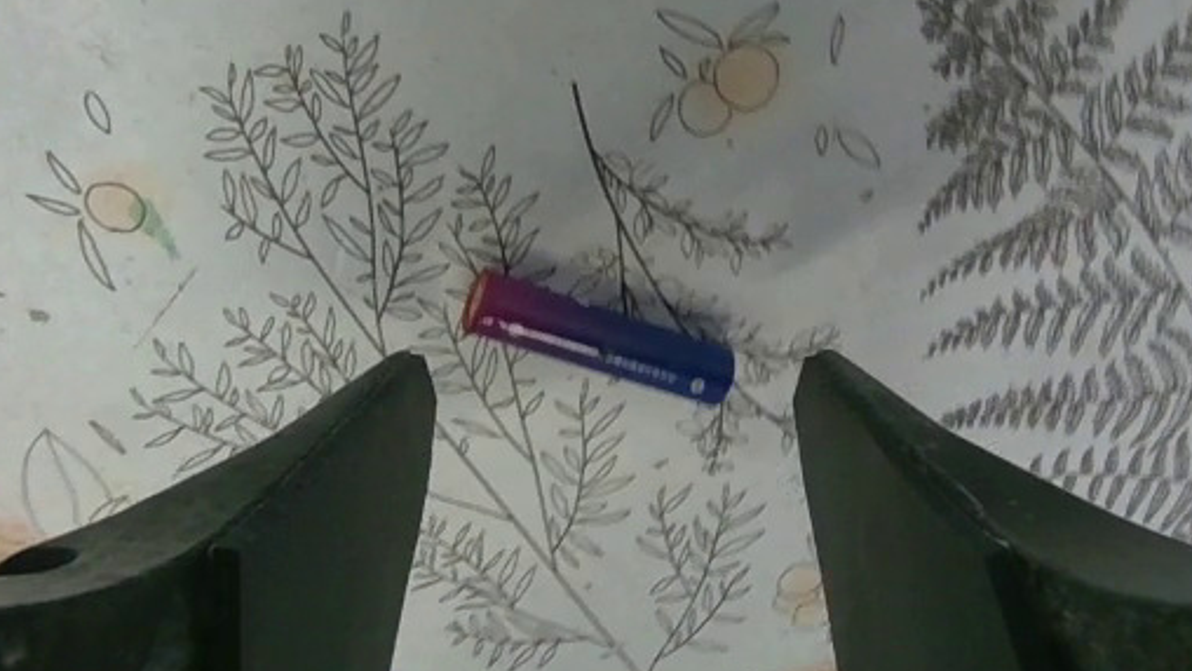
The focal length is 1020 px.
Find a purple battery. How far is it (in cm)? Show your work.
Pixel: (522, 315)
Edge pixels: (467, 297), (732, 377)
Size in the image = √((732 - 467)² + (377 - 297)²) = 277 px
Actual size ≈ 4.5 cm
Distance = focal length · actual size / size in the image = 1020 · 4.5 / 277 = 16.6 cm
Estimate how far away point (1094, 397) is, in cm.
18.6
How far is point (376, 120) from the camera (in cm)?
14.6
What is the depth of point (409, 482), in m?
0.13
